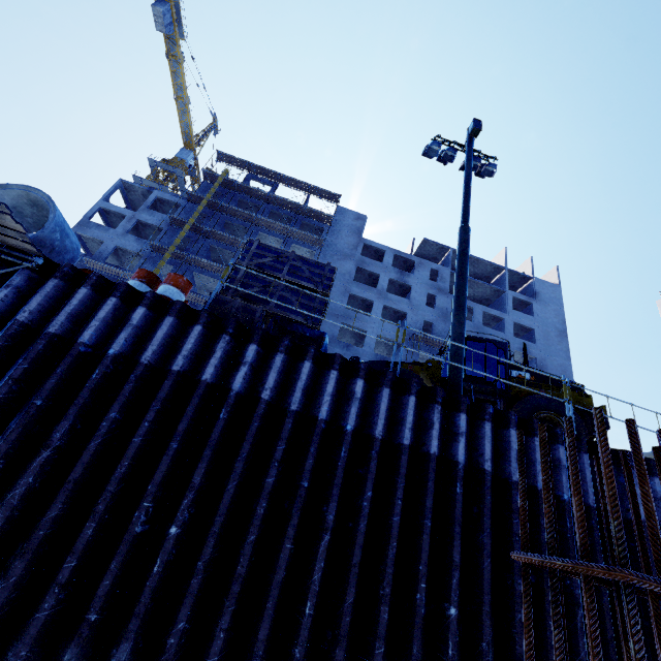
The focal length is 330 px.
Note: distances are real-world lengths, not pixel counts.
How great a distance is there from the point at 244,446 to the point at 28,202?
7.30 metres

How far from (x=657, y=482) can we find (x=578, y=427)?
103 inches

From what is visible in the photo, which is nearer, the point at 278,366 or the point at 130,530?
the point at 130,530

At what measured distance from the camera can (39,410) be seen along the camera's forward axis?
4695 millimetres

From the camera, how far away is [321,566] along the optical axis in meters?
4.52

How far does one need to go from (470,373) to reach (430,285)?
11295 millimetres

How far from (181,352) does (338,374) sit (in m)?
2.68

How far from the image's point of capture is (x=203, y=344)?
18.9 feet

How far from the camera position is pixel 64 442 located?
4605 millimetres

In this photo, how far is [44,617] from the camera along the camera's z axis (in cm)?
375

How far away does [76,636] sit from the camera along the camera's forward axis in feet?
12.2

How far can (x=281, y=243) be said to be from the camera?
39344mm

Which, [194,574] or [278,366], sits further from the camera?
[278,366]

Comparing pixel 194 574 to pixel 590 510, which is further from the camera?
pixel 590 510

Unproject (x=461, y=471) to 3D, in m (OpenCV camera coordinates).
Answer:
(2.20, 2.37, 5.55)

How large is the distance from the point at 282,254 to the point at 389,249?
35.2 metres

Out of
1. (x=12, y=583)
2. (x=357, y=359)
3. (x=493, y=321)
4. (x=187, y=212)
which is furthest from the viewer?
(x=493, y=321)

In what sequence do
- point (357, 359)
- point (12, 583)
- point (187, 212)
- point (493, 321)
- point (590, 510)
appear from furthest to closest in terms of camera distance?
point (493, 321) > point (187, 212) > point (357, 359) > point (590, 510) > point (12, 583)

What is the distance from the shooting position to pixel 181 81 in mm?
48875

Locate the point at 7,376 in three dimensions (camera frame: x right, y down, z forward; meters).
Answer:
(-4.69, 0.67, 4.80)

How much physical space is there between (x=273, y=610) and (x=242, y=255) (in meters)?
6.57

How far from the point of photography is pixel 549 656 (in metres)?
4.61

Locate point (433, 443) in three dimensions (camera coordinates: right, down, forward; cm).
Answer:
(176, 194, 568)
